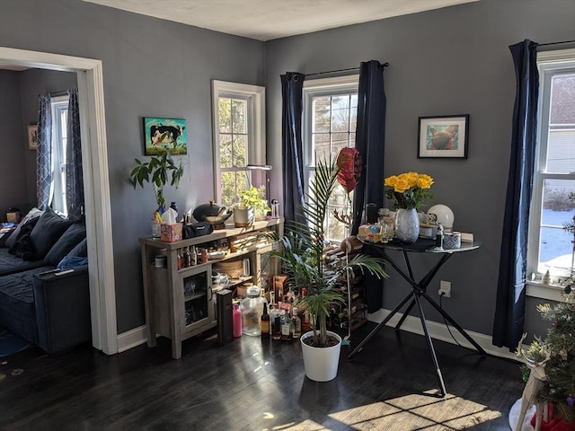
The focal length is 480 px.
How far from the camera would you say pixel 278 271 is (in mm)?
4523

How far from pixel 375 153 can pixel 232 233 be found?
1.33 meters

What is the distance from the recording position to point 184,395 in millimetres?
2998

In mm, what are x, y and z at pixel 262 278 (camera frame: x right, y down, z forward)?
(-228, 584, 4383)

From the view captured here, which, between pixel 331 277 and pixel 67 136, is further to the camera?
pixel 67 136

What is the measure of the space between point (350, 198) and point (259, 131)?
3.79 ft

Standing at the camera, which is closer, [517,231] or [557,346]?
[557,346]

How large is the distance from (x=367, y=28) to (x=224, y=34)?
127 cm

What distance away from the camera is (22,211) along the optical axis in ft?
19.7

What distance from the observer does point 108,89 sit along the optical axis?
11.2ft

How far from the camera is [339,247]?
423cm

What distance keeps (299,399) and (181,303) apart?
45.6 inches

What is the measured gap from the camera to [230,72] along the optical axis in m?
4.32

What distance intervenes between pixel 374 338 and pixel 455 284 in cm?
77

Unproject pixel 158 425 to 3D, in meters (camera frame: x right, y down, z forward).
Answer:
(-0.73, 1.19, 2.69)

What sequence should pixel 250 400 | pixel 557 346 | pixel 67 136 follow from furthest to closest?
pixel 67 136 → pixel 250 400 → pixel 557 346

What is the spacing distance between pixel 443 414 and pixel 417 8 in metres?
2.79

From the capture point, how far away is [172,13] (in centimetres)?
357

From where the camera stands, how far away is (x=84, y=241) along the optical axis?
163 inches

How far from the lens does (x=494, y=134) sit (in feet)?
11.0

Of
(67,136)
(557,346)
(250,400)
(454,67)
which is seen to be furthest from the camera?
(67,136)

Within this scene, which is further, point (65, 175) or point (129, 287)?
point (65, 175)

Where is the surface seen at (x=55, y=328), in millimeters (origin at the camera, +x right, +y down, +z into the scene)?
(-1717, 834, 3514)
